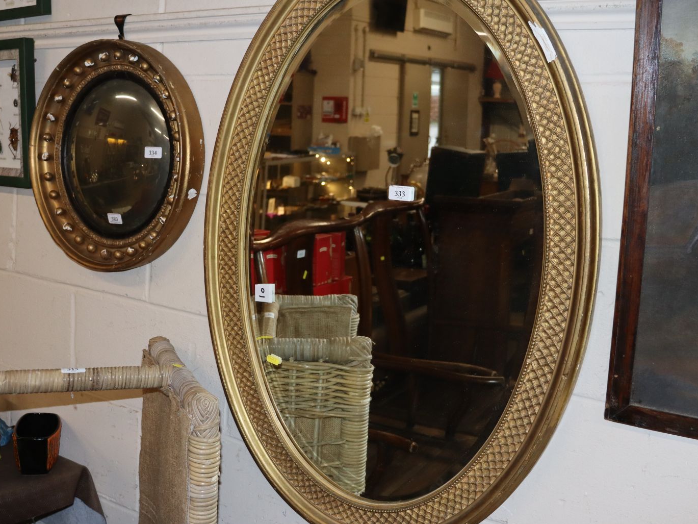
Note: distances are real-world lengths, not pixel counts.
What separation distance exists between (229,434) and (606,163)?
873mm

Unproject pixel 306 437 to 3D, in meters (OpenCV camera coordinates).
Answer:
(-0.07, 0.30, 1.33)

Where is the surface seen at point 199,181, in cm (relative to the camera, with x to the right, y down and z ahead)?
(-29, -16, 145)

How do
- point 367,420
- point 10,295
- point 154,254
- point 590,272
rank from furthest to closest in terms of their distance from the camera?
1. point 10,295
2. point 154,254
3. point 367,420
4. point 590,272

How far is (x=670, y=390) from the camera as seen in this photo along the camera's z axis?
1.02m

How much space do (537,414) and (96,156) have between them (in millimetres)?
1031

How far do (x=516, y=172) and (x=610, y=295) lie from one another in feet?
0.70

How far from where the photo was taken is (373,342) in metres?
1.25

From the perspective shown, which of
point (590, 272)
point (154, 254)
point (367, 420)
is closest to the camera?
point (590, 272)

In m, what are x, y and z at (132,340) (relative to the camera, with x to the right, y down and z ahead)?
(-0.47, 0.17, 1.64)

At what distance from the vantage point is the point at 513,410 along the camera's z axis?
1.11m

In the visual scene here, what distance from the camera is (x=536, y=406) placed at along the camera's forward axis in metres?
1.09

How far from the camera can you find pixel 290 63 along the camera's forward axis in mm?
1284

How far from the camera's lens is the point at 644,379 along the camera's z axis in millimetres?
1037

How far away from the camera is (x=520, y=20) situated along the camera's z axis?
1.06m

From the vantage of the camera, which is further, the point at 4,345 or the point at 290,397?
the point at 4,345

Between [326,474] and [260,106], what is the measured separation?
0.64 m

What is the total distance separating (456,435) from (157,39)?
96 centimetres

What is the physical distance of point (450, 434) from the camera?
3.84 ft

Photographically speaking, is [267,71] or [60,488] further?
[60,488]

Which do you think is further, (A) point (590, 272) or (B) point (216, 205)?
(B) point (216, 205)

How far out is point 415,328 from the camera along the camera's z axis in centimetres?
120

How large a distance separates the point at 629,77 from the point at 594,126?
0.08 meters
